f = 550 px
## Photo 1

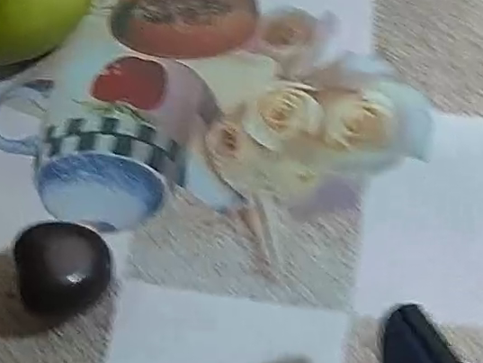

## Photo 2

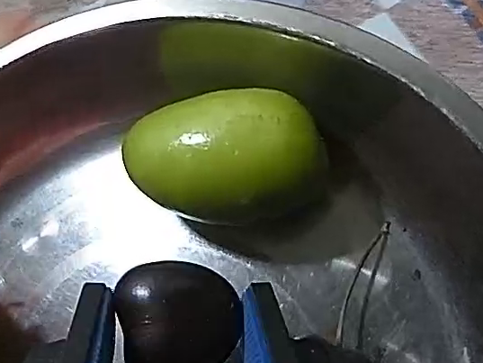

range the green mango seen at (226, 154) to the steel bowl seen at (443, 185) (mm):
61
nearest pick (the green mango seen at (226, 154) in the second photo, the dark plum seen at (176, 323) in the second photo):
dark plum
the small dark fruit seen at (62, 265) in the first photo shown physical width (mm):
28
